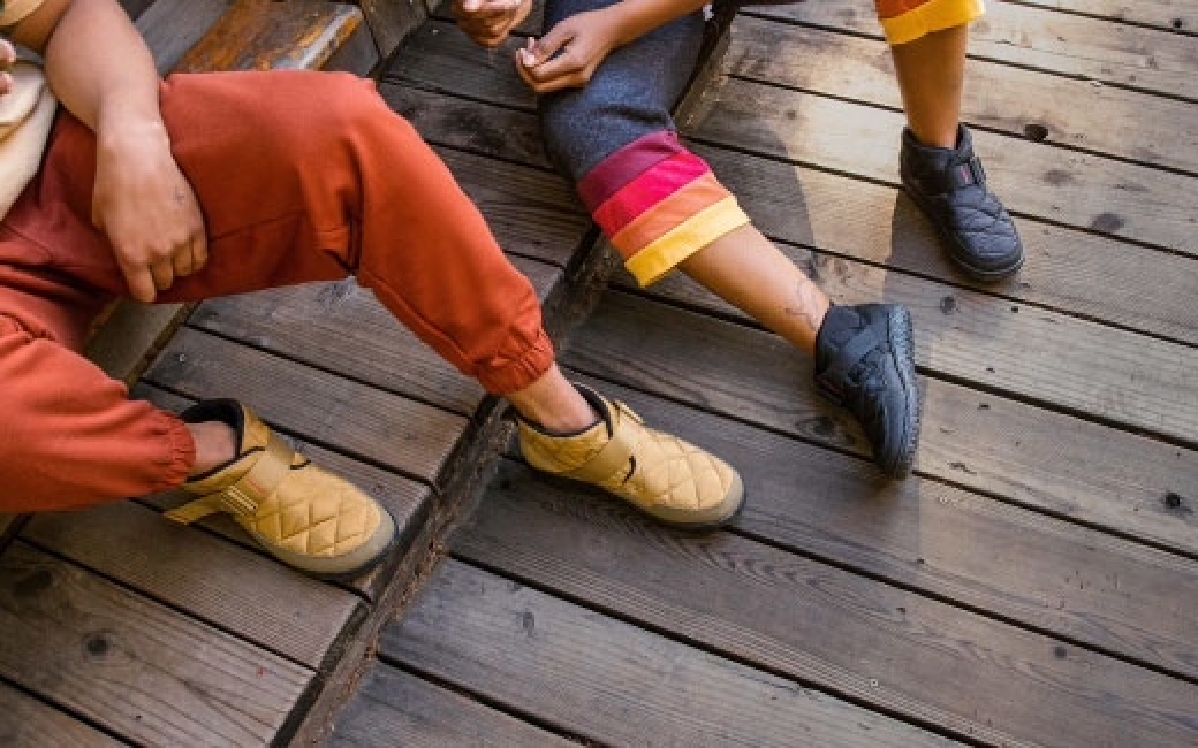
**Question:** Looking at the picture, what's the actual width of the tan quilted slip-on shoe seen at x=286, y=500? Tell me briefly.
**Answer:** Roughly 0.1 m.

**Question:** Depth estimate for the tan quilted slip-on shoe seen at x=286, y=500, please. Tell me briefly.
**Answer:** Its depth is about 1.4 m.

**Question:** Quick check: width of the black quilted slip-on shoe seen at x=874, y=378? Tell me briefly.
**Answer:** Around 0.1 m, I'd say.

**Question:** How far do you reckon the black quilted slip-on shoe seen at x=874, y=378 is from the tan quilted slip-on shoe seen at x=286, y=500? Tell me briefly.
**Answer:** It comes to 0.7 m.

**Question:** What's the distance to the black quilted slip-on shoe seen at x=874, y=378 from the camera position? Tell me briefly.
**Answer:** The camera is 1.5 m from the black quilted slip-on shoe seen at x=874, y=378.

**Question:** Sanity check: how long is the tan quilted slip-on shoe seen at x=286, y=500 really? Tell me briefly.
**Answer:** Somewhere around 0.3 m.

